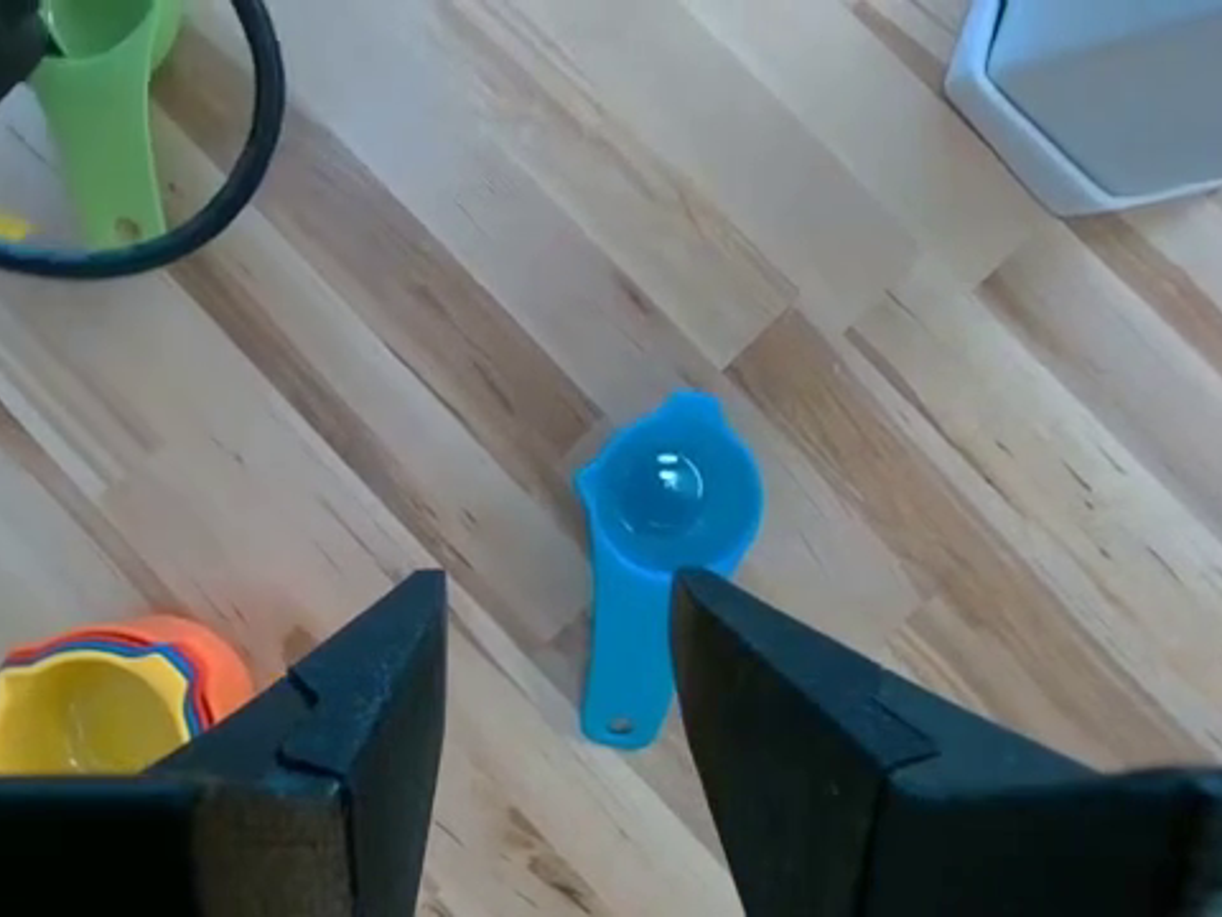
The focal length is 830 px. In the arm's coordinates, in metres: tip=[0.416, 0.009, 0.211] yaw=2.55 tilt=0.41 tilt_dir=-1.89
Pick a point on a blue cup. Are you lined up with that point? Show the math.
Blue cup: pixel (668, 497)
Where the gripper would land: (581, 529)
Offset right in the picture ≈ 0.033 m
Offset up in the picture ≈ 0.012 m
Picture right, in the arm's axes = (cos(yaw), sin(yaw)) = (cos(2.55), sin(2.55)) = (-0.830, 0.558)
Picture up, in the arm's axes = (-sin(yaw), cos(yaw)) = (-0.558, -0.830)
Move = offset right · picture right + offset up · picture up = 0.033 · (-0.830, 0.558) + 0.012 · (-0.558, -0.830) = (-0.034, 0.008) m
New position = tip + move = (0.416, 0.009) + (-0.034, 0.008) = (0.382, 0.017) m
Length of the move = √((-0.034)² + 0.008²) = 0.035 m
Lined up (within 0.02 m)? 0.035 ≥ 0.02, so no
